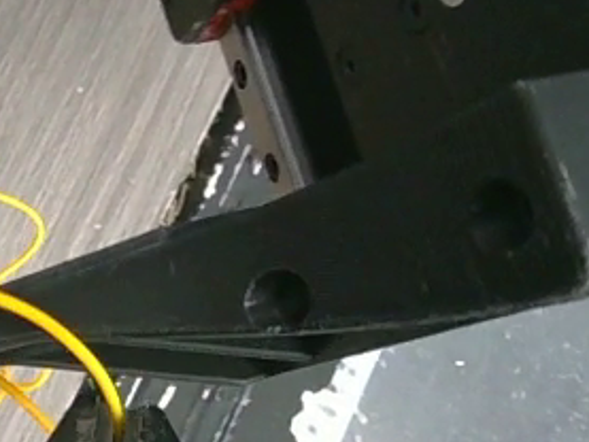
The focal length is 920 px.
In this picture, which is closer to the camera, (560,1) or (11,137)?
(560,1)

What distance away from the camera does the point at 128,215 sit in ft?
1.203

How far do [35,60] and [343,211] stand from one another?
252mm

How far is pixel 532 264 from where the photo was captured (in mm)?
98

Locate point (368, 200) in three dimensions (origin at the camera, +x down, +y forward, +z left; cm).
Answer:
(-0.2, 11.1, -0.8)

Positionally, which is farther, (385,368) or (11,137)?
(385,368)

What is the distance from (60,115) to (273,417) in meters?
0.168

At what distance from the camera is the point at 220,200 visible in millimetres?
394

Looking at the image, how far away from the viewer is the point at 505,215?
101mm

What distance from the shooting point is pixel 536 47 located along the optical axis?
0.110m

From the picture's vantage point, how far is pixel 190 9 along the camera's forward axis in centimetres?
18.0

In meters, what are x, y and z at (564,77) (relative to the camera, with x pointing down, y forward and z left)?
(-0.014, 0.099, -0.026)

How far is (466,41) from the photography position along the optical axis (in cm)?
11.9

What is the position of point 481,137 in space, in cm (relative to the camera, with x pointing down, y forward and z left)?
(-0.8, 10.0, -1.8)

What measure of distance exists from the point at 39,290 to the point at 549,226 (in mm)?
73

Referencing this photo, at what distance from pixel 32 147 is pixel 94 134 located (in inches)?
1.04

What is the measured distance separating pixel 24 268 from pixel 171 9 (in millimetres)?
180

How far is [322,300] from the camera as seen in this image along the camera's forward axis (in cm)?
11.7

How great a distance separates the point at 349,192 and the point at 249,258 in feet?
0.055

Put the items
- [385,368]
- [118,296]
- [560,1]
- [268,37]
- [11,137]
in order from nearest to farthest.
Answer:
[560,1], [118,296], [268,37], [11,137], [385,368]

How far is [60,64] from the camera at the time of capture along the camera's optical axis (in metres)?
0.343

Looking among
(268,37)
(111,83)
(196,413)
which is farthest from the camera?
(196,413)

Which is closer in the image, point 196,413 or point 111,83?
point 111,83
